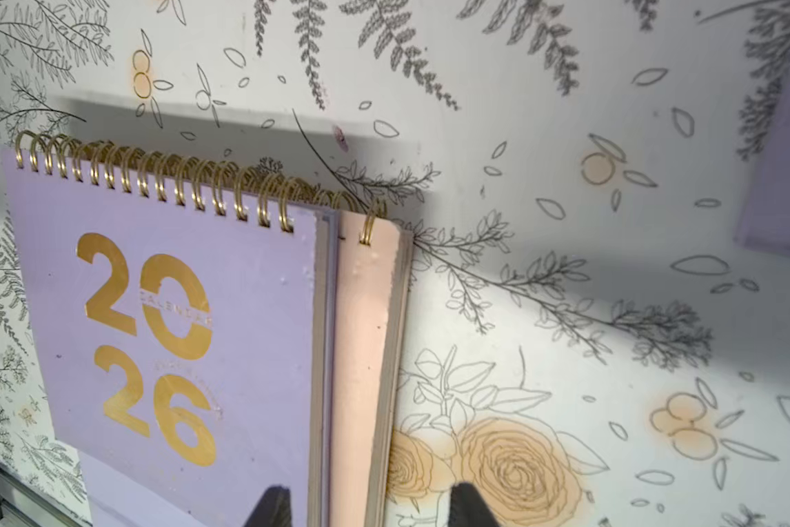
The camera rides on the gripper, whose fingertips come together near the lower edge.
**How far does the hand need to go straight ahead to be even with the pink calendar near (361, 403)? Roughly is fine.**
About 0.05 m along the axis.

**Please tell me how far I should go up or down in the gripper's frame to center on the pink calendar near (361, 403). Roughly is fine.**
Move the gripper 0.02 m down.

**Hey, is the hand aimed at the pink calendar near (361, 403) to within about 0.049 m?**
Yes

